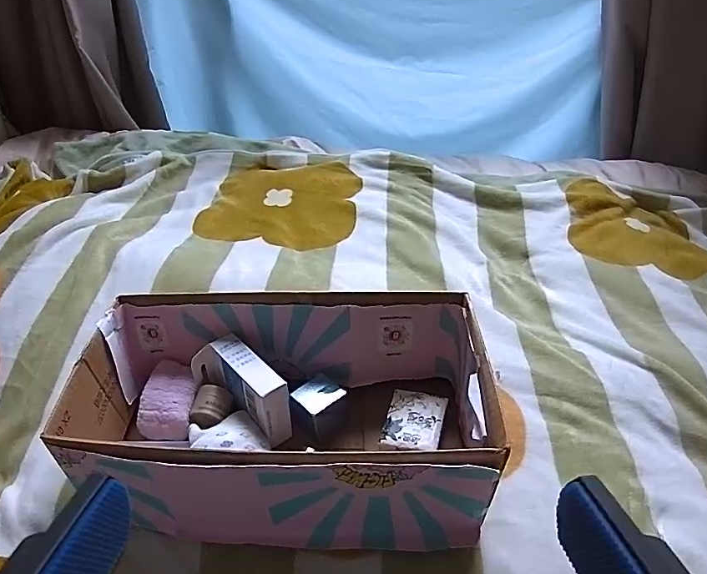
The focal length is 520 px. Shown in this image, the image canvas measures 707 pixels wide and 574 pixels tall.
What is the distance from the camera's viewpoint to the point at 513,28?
3.323ft

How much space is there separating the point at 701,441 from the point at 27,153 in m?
1.204

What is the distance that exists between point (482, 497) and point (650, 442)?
7.94 inches

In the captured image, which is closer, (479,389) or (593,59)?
(479,389)

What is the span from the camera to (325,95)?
3.831 ft

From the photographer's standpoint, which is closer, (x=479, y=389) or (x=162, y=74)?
(x=479, y=389)

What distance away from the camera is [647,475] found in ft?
1.185

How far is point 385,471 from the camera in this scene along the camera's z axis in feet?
0.967

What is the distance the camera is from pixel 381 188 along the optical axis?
2.675 ft

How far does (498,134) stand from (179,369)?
979 mm

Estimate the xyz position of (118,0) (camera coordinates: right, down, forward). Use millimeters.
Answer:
(-527, -674, 955)

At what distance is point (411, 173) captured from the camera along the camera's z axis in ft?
2.829

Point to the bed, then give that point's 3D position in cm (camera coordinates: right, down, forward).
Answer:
(632, 369), at (28.8, 7.8, 46.9)

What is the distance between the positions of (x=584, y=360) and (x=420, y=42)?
2.830 ft

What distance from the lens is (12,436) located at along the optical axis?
42.3cm

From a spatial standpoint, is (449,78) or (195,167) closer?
(195,167)

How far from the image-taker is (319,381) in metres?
0.435

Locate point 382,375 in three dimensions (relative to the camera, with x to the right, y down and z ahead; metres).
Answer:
(0.027, 0.080, 0.464)
